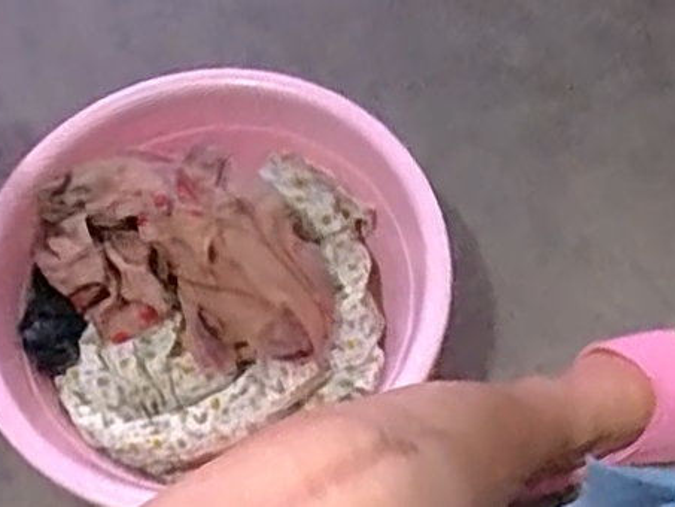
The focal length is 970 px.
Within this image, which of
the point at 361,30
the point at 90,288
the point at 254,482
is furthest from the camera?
the point at 361,30

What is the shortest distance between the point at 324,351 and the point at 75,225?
0.689 ft

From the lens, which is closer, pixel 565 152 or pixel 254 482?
pixel 254 482

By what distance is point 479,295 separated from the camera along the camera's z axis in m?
0.866

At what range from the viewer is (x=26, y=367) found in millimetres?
711

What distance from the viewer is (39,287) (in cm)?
72.6

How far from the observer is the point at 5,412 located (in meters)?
0.683

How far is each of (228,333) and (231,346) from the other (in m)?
0.012

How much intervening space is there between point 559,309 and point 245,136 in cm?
31.1

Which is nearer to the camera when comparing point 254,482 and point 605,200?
point 254,482

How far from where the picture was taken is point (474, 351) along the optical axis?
0.849 metres

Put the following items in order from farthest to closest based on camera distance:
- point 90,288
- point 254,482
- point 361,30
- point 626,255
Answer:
1. point 361,30
2. point 626,255
3. point 90,288
4. point 254,482

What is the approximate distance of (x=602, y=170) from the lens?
89.3cm

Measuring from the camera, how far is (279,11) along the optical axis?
129.4 centimetres

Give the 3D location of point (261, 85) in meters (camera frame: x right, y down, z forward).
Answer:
(-0.061, -0.134, 0.773)

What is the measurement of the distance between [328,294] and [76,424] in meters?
0.211

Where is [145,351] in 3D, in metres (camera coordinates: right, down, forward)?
(-0.145, 0.073, 0.728)

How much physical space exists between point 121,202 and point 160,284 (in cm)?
6.7

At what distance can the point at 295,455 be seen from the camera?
368 mm

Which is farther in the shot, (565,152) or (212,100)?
(565,152)

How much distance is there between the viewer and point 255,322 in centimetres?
72.4

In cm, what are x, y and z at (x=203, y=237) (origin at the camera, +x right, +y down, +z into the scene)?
(-9.5, -1.1, 68.4)
